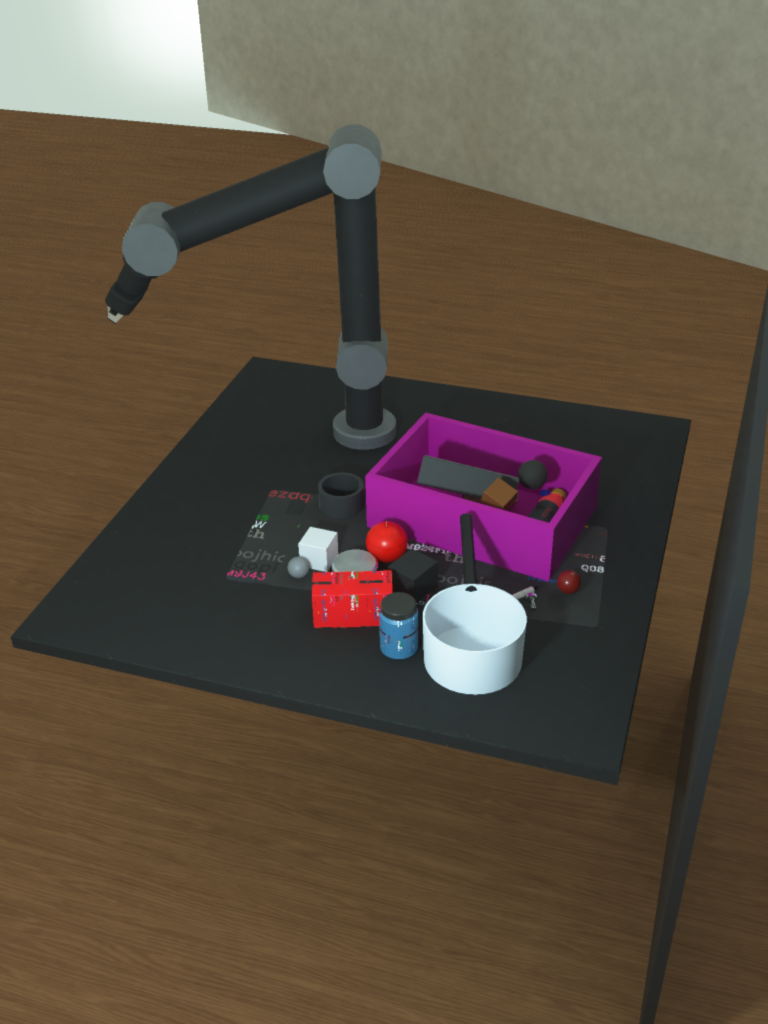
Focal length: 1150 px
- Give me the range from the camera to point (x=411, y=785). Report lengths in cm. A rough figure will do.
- 270 centimetres.
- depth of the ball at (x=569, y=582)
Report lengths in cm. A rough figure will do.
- 204 centimetres.
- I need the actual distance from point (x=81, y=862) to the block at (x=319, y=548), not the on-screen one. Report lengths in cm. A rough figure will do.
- 100 centimetres.
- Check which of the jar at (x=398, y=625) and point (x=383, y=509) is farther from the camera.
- Point (x=383, y=509).
